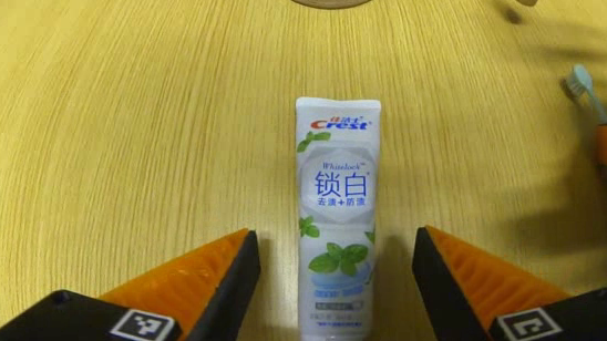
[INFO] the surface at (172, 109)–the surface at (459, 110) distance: 158 mm
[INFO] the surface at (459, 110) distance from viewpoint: 176 mm
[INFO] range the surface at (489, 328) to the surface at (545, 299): 24 mm
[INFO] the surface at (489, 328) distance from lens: 76 mm
